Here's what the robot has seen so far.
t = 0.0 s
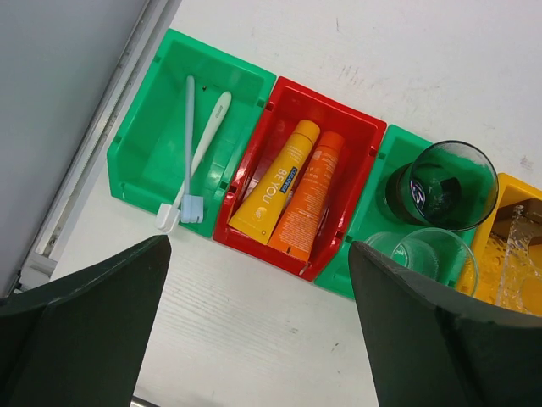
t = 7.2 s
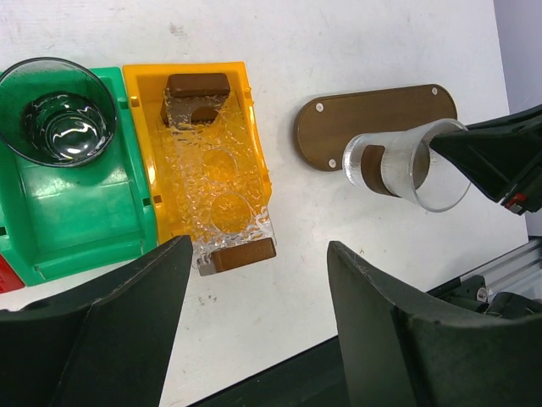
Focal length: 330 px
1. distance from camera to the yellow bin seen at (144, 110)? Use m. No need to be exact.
0.31 m
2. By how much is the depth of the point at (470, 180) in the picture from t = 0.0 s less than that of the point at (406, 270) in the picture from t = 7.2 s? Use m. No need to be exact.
0.21 m
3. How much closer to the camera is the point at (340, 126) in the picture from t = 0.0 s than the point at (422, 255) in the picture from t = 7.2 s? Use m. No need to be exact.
0.19 m
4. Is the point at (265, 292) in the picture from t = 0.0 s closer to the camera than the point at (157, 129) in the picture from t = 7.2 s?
Nope
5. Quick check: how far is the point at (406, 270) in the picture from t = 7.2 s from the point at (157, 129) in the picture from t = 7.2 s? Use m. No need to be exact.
0.44 m
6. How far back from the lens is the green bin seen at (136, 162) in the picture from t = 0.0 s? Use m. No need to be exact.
0.37 m
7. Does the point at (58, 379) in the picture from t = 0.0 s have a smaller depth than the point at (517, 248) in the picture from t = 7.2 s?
Yep
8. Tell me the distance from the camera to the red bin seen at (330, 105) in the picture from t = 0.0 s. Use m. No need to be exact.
0.34 m
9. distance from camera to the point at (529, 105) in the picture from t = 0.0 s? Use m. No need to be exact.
0.42 m
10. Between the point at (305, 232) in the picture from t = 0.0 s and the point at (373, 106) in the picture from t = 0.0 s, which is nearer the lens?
The point at (305, 232) in the picture from t = 0.0 s
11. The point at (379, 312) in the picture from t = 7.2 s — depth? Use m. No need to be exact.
0.08 m
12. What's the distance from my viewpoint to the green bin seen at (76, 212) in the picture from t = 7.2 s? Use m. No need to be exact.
0.35 m
